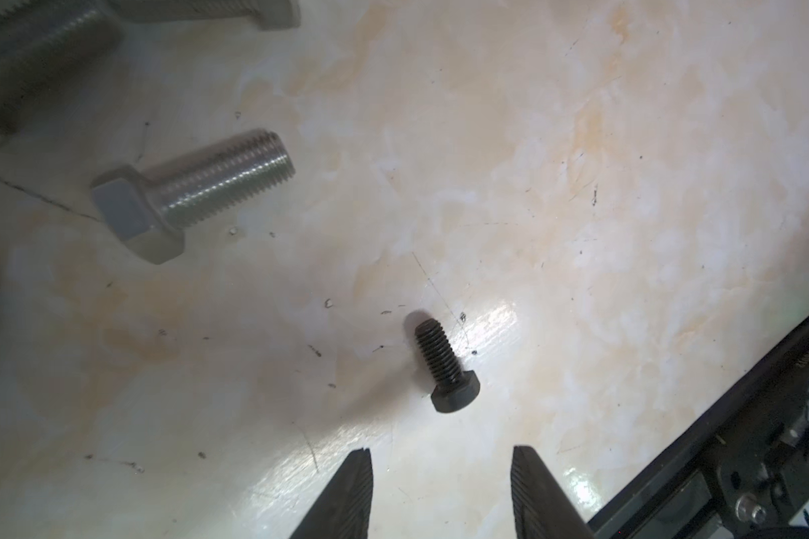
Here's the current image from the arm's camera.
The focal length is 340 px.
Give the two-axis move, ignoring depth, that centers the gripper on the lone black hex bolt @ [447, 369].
0.5 cm right, 0.1 cm up
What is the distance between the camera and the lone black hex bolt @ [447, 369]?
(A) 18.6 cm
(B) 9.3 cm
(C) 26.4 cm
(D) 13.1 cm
D
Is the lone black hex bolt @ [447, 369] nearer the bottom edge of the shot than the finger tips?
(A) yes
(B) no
B
